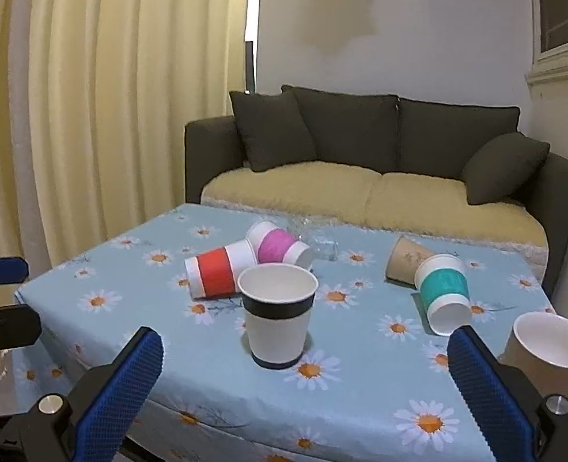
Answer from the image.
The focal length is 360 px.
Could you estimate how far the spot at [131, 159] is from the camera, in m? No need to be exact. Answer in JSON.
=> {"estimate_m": 1.18}
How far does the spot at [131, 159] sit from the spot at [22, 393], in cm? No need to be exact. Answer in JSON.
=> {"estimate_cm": 93}
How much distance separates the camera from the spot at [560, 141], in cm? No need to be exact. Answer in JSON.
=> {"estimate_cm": 94}
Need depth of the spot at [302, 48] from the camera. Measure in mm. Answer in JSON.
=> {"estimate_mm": 1616}
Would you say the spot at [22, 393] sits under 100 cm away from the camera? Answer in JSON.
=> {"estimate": true}
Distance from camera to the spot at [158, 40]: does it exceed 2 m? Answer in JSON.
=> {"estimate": false}
